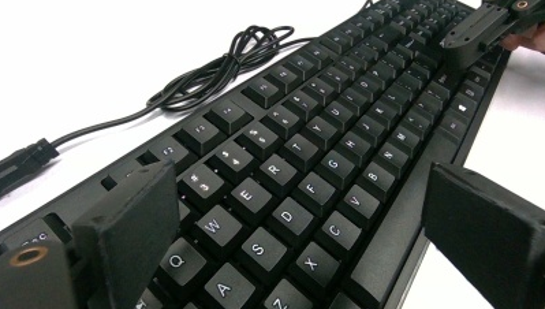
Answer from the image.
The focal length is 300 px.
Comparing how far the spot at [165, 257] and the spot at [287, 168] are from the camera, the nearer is the spot at [165, 257].
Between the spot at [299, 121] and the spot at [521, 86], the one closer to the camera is the spot at [299, 121].
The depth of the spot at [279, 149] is 5.7 inches.
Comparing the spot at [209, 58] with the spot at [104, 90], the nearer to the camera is the spot at [104, 90].
